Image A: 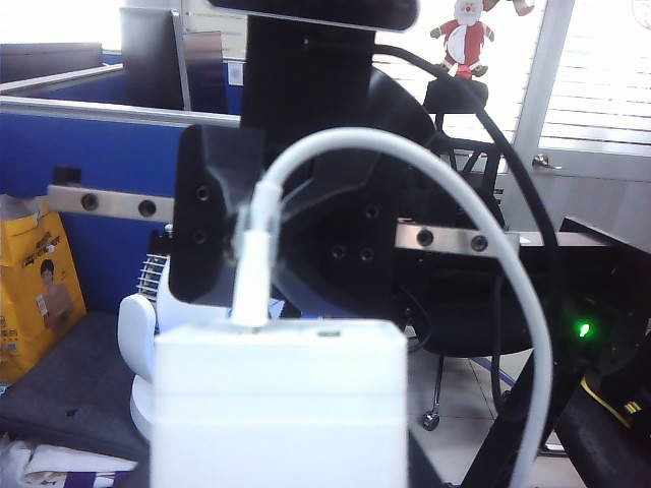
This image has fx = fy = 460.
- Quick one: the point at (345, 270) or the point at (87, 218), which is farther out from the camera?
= point at (87, 218)
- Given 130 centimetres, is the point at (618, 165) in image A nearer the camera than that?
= No
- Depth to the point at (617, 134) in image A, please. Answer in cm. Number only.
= 195.3
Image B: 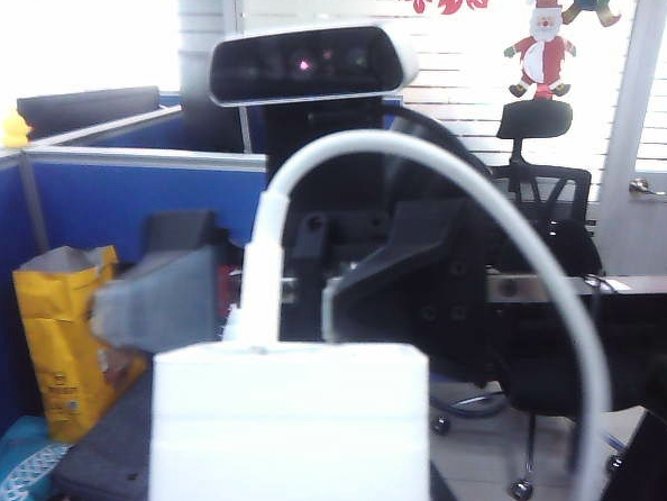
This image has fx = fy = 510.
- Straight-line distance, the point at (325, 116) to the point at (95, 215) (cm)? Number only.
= 77.3
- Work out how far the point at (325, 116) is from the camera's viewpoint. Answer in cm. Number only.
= 18.8
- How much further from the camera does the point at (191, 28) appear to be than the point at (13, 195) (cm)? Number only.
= 107.1
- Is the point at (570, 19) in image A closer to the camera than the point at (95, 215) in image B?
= No
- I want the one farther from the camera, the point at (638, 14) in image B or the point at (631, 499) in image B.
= point at (638, 14) in image B
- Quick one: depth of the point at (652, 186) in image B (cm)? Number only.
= 189.8
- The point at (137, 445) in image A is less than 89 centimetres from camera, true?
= Yes
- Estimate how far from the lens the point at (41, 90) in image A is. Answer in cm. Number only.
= 90.7
